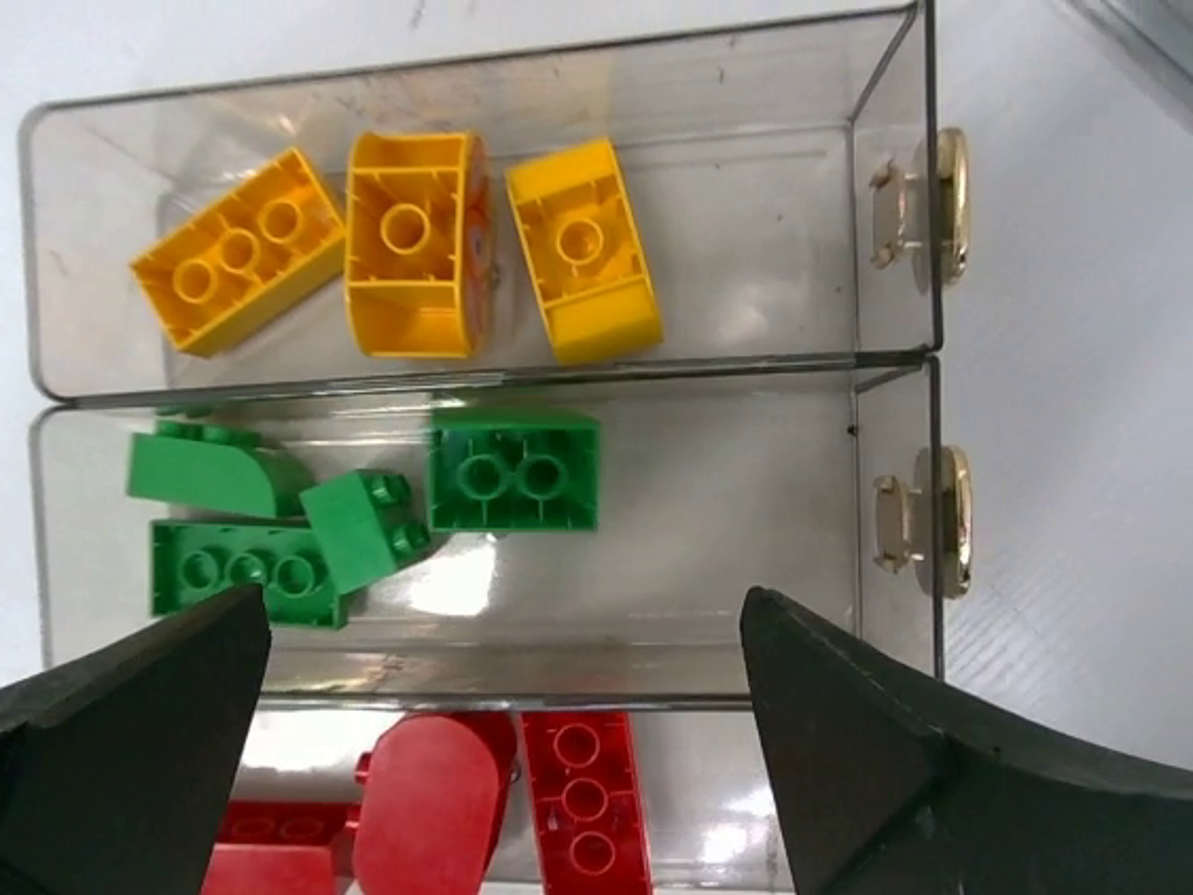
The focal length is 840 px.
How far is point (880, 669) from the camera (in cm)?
10.3
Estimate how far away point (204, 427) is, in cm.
24.8
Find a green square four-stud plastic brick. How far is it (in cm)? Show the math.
Pixel: (367, 529)
Endpoints: (346, 474), (388, 576)
Apparent size = sqrt((388 - 346)^2 + (576 - 474)^2) = 110 px
Real size: about 3.1 cm
Depth = focal length * real size / apparent size = 840 * 3.1 / 110 = 23.7 cm
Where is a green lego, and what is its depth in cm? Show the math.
Pixel: (507, 467)
Endpoints: (429, 469), (598, 469)
Apparent size = 598 - 429 = 169 px
Real size: about 4.9 cm
Depth = focal length * real size / apparent size = 840 * 4.9 / 169 = 24.4 cm
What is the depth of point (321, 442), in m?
0.27
